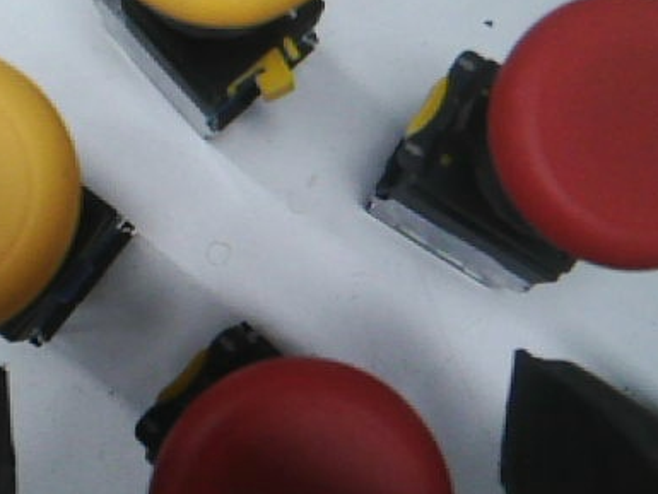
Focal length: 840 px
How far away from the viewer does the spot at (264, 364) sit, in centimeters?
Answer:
10.8
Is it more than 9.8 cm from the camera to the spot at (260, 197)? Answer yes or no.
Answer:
Yes
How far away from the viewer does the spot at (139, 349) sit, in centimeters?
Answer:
17.5
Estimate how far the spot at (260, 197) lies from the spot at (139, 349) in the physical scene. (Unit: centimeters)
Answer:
4.2
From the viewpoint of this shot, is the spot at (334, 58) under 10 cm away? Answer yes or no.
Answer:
No
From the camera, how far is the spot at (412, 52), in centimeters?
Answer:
19.0
